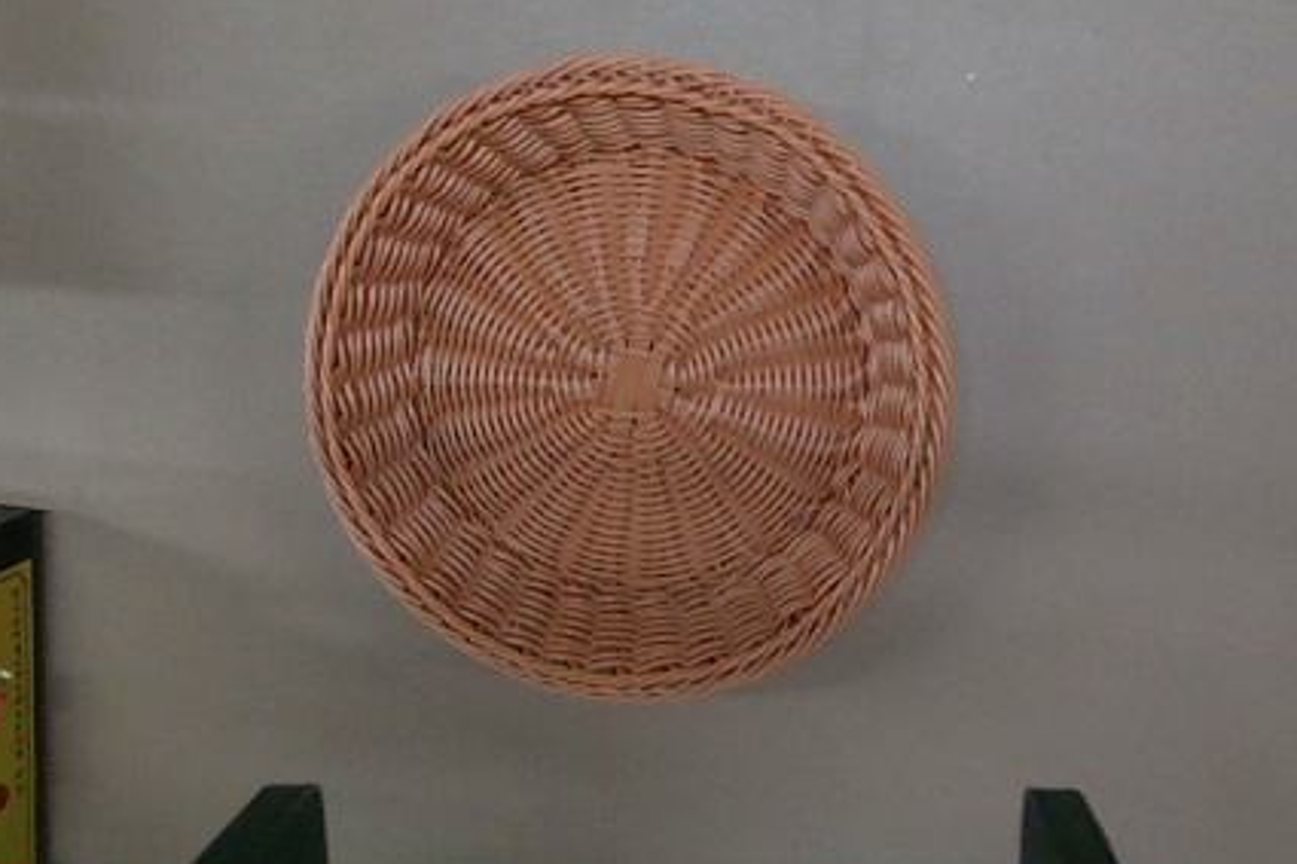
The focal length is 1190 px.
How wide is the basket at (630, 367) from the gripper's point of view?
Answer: 28.9 centimetres.
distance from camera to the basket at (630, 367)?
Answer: 57.7 centimetres.
